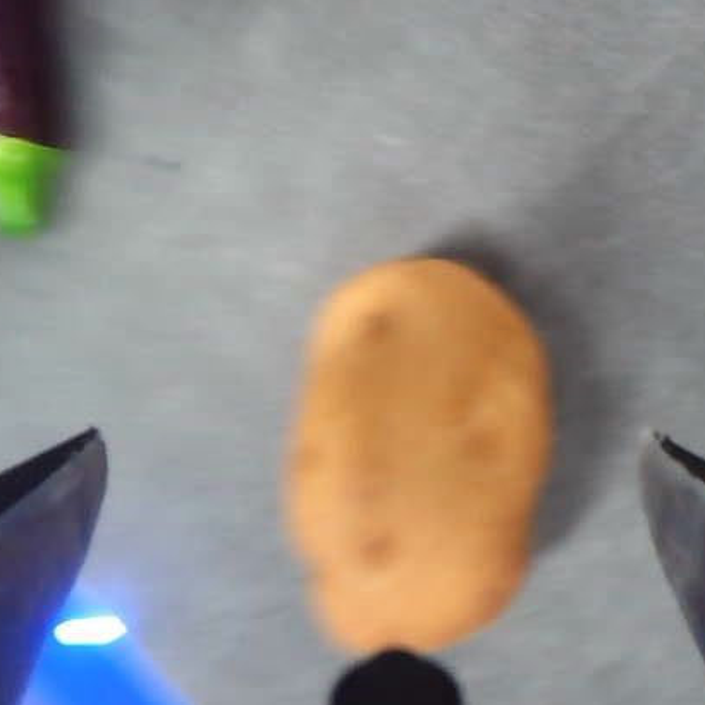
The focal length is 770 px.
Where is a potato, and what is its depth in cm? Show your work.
Pixel: (420, 447)
Edges: (392, 645), (447, 260)
Span in pixels = sqrt((447 - 392)^2 + (645 - 260)^2) = 389 px
Physical span ≈ 8.9 cm
Distance from the camera = focal length * physical span / span in pixels = 770 * 8.9 / 389 = 17.6 cm
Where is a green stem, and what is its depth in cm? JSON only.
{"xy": [9, 179], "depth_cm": 23.4}
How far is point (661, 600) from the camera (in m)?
0.087
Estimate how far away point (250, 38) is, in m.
0.236
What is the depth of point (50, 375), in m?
0.249
